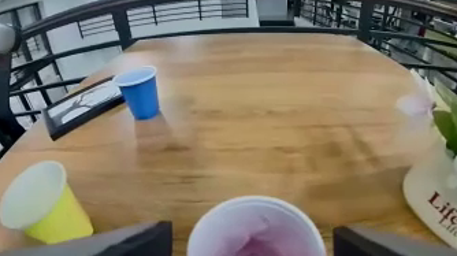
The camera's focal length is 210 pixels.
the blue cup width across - 2.2 inches
